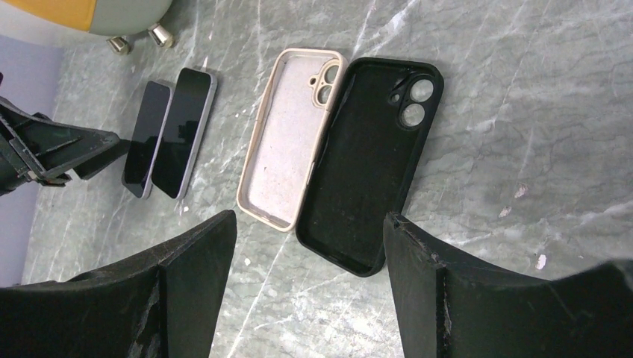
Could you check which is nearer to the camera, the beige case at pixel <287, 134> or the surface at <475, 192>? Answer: the surface at <475, 192>
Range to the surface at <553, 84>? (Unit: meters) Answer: 0.181 m
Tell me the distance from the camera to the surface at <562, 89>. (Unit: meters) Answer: 0.179 m
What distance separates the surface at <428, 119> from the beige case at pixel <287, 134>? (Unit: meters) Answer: 0.122 m
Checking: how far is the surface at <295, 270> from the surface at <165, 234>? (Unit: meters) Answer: 0.196 m
